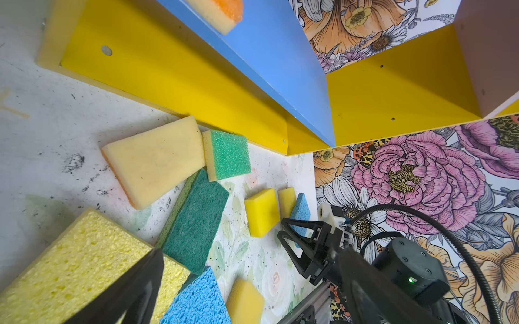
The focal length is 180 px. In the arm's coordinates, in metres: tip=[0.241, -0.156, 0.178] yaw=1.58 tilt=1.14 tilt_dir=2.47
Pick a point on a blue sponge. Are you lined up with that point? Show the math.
Blue sponge: pixel (197, 305)
Where the gripper would land, going straight down: (131, 244)
Error right in the picture ≈ 0.095 m
Error up in the picture ≈ -0.074 m
Picture right, in the arm's axes = (cos(yaw), sin(yaw)) = (cos(1.58), sin(1.58)) = (-0.009, 1.000)
Picture up, in the arm's axes = (-sin(yaw), cos(yaw)) = (-1.000, -0.009)
Move = error right * picture right + error up * picture up = 0.095 * (-0.009, 1.000) + (-0.074) * (-1.000, -0.009) = (0.073, 0.096) m
New position = tip + move = (0.241, -0.156) + (0.073, 0.096) = (0.314, -0.060) m
Length of the move = sqrt(0.073^2 + 0.096^2) = 0.121 m
Lined up (within 0.02 m)? 0.121 >= 0.02, so no
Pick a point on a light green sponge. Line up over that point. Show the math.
Light green sponge: pixel (226, 147)
Where the gripper would land, going straight down: (131, 244)
Error right in the picture ≈ 0.112 m
Error up in the picture ≈ 0.123 m
Picture right, in the arm's axes = (cos(yaw), sin(yaw)) = (cos(1.58), sin(1.58)) = (-0.009, 1.000)
Picture up, in the arm's axes = (-sin(yaw), cos(yaw)) = (-1.000, -0.009)
Move = error right * picture right + error up * picture up = 0.112 * (-0.009, 1.000) + 0.123 * (-1.000, -0.009) = (-0.124, 0.111) m
New position = tip + move = (0.241, -0.156) + (-0.124, 0.111) = (0.117, -0.045) m
Length of the move = sqrt((-0.124)^2 + 0.111^2) = 0.166 m
Already lined up (within 0.02 m)? 0.166 >= 0.02, so no
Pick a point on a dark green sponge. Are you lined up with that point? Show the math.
Dark green sponge: pixel (188, 242)
Where the gripper would land, going straight down: (131, 244)
Error right in the picture ≈ 0.072 m
Error up in the picture ≈ -0.005 m
Picture right, in the arm's axes = (cos(yaw), sin(yaw)) = (cos(1.58), sin(1.58)) = (-0.009, 1.000)
Picture up, in the arm's axes = (-sin(yaw), cos(yaw)) = (-1.000, -0.009)
Move = error right * picture right + error up * picture up = 0.072 * (-0.009, 1.000) + (-0.005) * (-1.000, -0.009) = (0.004, 0.072) m
New position = tip + move = (0.241, -0.156) + (0.004, 0.072) = (0.245, -0.084) m
Length of the move = sqrt(0.004^2 + 0.072^2) = 0.072 m
Lined up (within 0.02 m)? 0.072 >= 0.02, so no
